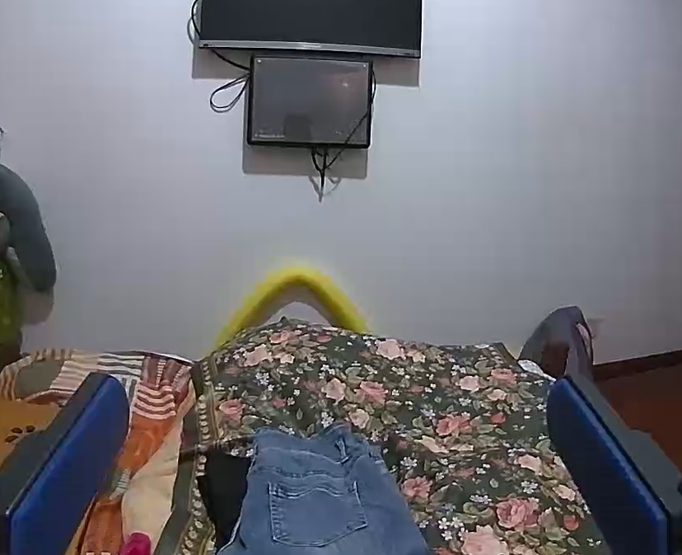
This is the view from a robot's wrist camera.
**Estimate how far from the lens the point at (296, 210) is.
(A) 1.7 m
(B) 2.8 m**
A

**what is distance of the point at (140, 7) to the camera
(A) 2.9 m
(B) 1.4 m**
B

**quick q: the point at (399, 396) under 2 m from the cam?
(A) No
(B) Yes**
B

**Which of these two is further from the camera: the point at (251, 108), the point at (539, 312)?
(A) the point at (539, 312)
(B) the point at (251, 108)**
A

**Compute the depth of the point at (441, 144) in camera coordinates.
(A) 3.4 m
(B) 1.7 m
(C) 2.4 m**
B

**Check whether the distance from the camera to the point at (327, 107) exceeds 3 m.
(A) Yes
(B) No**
B

